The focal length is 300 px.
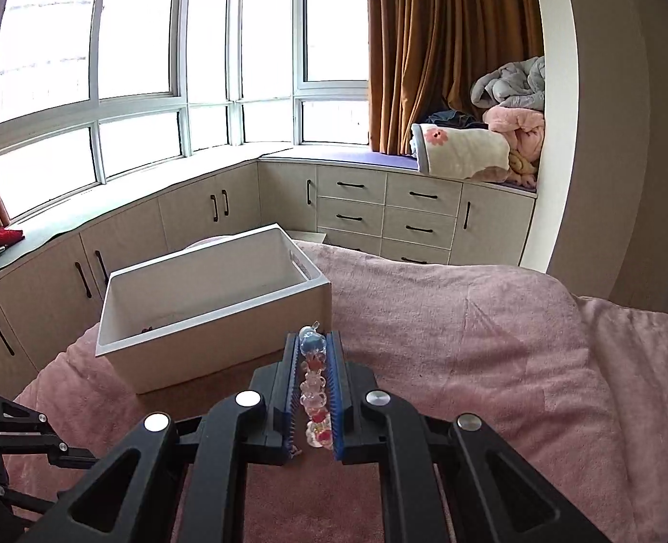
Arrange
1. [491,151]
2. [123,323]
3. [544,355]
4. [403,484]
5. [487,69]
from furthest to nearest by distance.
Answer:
[487,69]
[491,151]
[123,323]
[544,355]
[403,484]

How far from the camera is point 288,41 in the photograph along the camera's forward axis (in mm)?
1676

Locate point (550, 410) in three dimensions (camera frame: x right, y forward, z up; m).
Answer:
(0.236, 0.230, -0.150)

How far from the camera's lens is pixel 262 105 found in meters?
1.994

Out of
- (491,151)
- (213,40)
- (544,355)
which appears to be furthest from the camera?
(213,40)

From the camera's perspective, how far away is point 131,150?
52.43 inches

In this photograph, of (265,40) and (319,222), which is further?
(265,40)

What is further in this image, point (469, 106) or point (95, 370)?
point (469, 106)

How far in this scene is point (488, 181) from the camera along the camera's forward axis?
1.169 metres

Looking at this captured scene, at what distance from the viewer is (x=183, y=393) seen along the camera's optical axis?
0.311 m

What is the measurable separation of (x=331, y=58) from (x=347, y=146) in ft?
2.153

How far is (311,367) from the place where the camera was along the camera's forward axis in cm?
12.0

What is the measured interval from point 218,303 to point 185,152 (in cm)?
170.7

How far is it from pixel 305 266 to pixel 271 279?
13.0cm

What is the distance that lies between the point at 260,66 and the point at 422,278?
219.0 centimetres

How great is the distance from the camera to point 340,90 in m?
1.718

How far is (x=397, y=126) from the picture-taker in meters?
1.585

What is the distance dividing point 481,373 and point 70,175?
1.766m

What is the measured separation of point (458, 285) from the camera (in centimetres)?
46.5

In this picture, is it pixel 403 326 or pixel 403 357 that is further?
pixel 403 326

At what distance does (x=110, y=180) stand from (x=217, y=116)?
105.6cm

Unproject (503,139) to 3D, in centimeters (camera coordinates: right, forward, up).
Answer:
(77.0, 107.2, 58.0)

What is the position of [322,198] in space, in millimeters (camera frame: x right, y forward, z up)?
(-57, 1493, 376)
